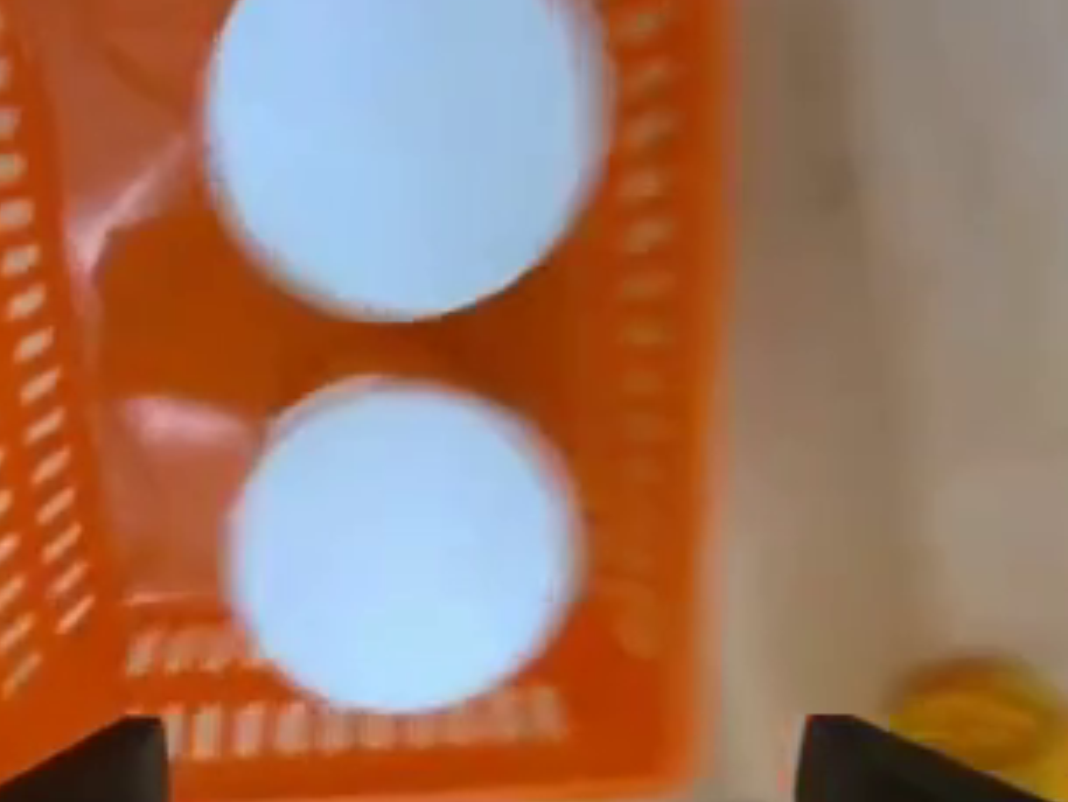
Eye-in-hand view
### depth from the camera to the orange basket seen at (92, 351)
20.3 centimetres

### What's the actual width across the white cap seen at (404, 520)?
4.6 centimetres

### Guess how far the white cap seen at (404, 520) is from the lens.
14.5 centimetres

